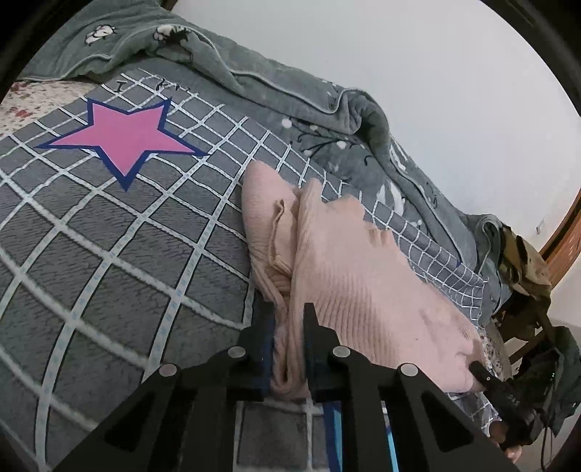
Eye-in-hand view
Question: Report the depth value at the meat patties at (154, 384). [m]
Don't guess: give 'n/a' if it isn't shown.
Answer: n/a

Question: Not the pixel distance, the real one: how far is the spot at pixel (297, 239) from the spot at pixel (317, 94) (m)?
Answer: About 0.374 m

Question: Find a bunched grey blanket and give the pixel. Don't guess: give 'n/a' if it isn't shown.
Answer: (327, 120)

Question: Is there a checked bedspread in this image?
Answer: Yes

